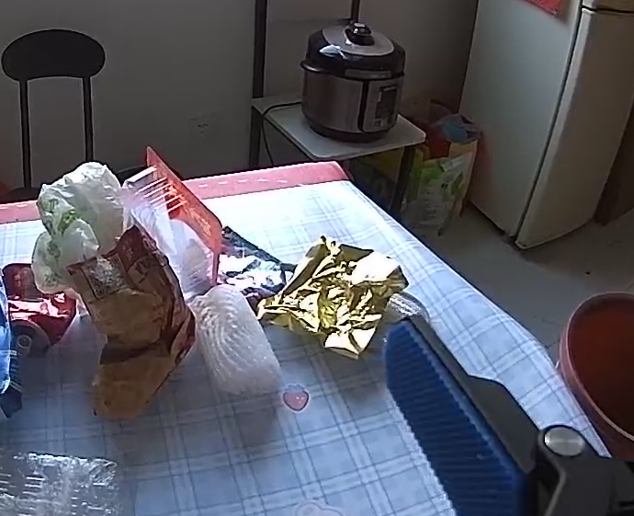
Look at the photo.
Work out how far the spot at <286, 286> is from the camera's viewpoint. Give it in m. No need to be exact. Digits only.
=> 0.6
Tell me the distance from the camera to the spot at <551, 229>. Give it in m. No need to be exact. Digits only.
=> 1.9
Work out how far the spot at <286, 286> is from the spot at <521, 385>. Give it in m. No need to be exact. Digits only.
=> 0.3
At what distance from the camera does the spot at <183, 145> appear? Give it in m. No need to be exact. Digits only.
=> 1.7
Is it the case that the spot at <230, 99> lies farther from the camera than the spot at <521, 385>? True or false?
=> true
